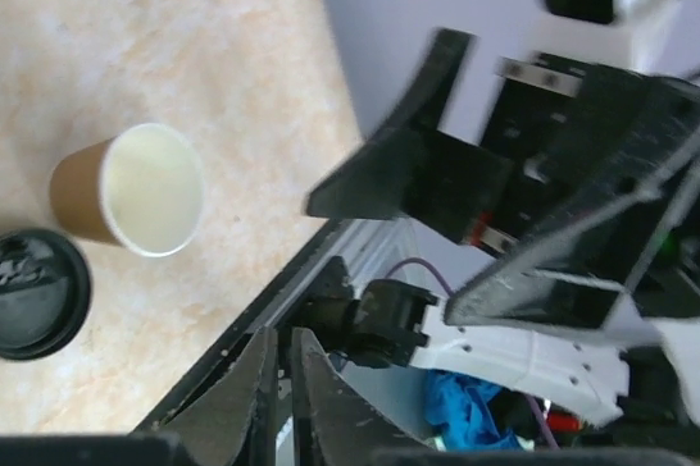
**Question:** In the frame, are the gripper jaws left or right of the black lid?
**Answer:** Right

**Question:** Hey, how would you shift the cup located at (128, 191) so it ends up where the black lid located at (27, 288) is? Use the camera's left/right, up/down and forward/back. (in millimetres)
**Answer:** 61mm left, then 73mm down, then 37mm back

